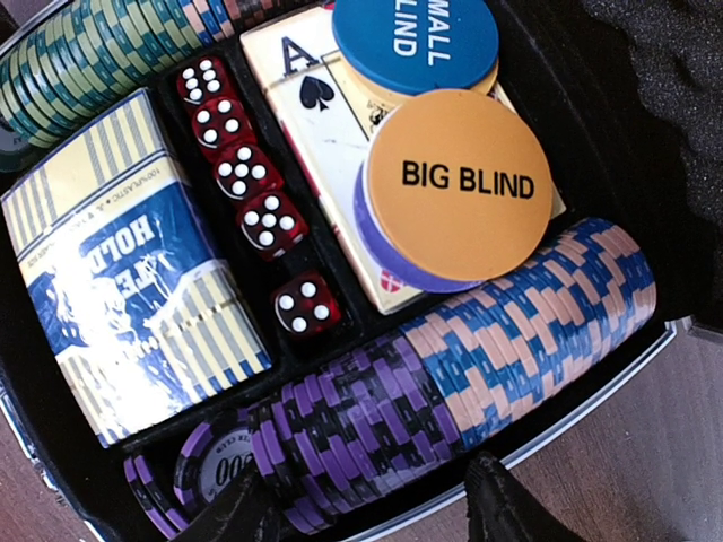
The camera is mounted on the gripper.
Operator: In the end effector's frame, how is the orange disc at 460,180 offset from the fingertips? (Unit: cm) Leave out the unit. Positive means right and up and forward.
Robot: [2, 7, 3]
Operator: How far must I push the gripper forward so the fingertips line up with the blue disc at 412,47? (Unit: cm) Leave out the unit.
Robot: 4
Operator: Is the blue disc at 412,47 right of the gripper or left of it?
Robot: right
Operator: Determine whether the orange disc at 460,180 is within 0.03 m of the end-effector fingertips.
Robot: No
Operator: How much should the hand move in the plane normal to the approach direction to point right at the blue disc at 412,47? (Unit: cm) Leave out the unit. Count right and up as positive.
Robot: [1, 10]
